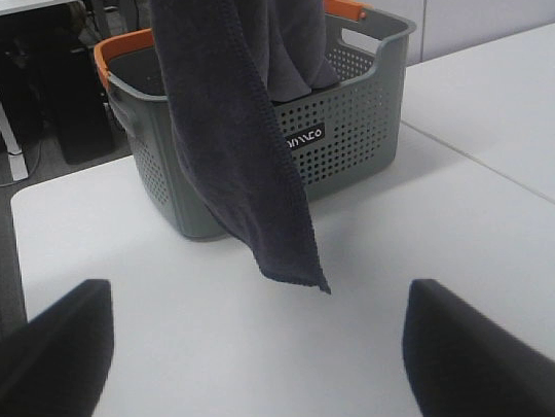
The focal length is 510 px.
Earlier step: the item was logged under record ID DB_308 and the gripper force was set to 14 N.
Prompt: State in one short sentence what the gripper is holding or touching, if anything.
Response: The gripper does not appear to be holding or touching anything.

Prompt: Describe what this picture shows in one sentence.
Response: A dark grey cloth hangs over the side of a grey perforated plastic basket with orange handles, which sits on a white table, with two dark gripper fingers blurred in the foreground.

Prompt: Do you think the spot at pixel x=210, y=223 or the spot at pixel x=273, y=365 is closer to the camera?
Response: spot at pixel x=273, y=365

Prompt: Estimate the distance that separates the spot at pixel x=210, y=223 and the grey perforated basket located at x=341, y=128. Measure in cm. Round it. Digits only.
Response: 19

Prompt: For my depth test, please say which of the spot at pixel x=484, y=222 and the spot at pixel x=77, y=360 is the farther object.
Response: spot at pixel x=484, y=222

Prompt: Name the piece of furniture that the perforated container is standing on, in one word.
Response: Table

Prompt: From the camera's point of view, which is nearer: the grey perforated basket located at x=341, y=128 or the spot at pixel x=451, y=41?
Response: grey perforated basket located at x=341, y=128

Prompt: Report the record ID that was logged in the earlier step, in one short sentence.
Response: The record ID logged was DB_308.

